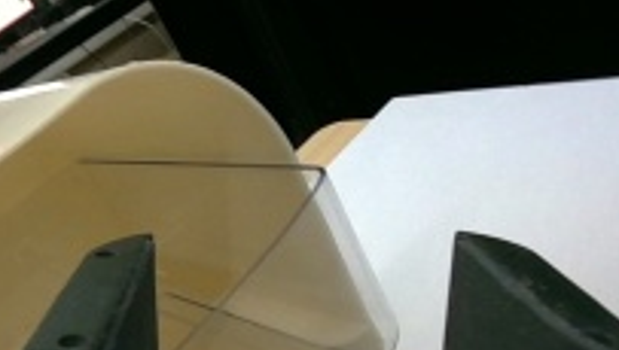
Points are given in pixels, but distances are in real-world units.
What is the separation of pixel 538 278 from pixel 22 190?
22.9cm

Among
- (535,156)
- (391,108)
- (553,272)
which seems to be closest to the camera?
(553,272)

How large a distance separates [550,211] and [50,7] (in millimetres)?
1772

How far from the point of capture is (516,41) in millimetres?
1063

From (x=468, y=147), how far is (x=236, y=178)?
1.029 feet

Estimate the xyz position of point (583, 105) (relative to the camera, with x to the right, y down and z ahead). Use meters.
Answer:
(0.183, -0.046, 0.467)

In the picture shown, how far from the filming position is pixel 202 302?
0.899ft

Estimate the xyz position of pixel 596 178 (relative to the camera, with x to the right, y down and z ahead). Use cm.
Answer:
(16.4, 0.3, 39.7)

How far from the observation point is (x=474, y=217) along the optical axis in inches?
16.26

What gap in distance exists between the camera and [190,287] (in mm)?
274

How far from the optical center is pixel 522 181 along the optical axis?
42.4 cm

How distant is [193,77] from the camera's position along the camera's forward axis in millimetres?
161

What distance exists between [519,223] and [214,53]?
1.166 m

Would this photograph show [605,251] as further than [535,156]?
No

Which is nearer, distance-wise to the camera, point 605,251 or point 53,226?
point 53,226

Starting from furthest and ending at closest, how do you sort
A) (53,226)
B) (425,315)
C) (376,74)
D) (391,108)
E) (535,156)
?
(376,74), (391,108), (535,156), (425,315), (53,226)

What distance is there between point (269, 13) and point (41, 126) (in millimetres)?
1309

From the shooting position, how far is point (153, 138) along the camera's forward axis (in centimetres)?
22.0

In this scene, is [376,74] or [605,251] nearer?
[605,251]

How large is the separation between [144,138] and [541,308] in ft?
0.554

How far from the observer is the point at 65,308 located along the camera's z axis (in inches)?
3.06

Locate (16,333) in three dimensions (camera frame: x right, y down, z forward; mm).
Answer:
(-127, 68, 271)

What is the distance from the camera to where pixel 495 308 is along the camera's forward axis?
0.295ft
